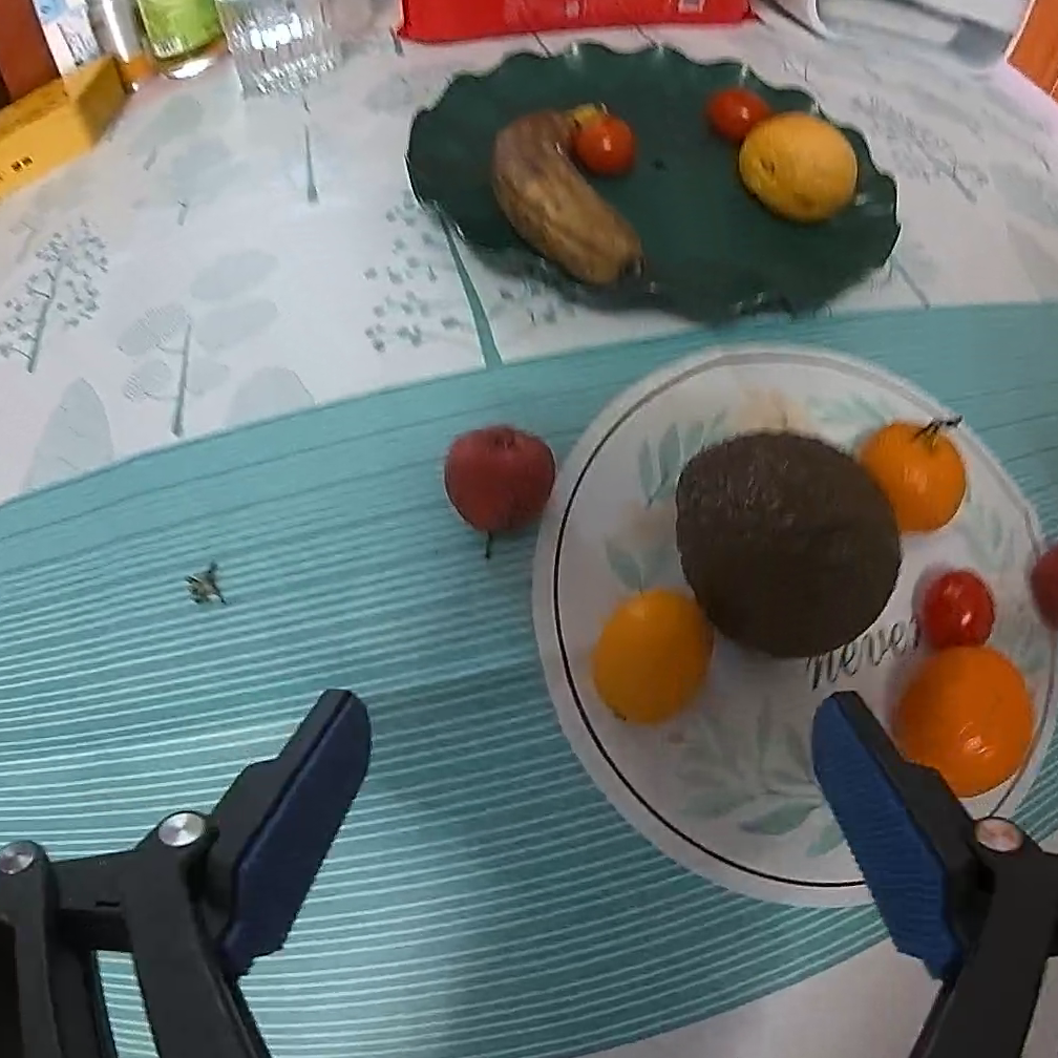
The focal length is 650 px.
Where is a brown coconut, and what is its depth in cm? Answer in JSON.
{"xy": [787, 543], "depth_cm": 15.2}
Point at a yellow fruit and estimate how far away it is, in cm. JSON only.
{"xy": [798, 163], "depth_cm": 24.4}
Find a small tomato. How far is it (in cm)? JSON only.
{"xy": [956, 606], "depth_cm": 18.2}
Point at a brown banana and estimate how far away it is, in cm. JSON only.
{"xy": [562, 202], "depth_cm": 21.2}
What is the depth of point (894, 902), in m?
0.07
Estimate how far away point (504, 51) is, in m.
0.36
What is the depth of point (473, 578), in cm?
19.8
